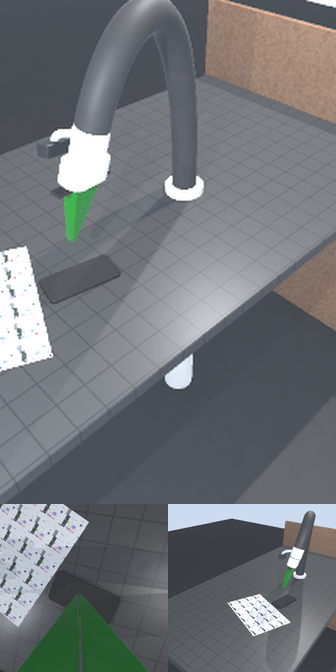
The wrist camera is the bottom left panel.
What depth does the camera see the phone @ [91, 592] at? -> That's 23.4 cm.
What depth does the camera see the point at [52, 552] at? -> That's 24.1 cm.
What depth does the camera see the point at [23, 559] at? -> That's 25.1 cm.
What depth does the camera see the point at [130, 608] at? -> That's 23.7 cm.
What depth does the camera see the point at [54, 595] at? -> That's 24.3 cm.
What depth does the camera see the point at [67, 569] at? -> That's 24.2 cm.
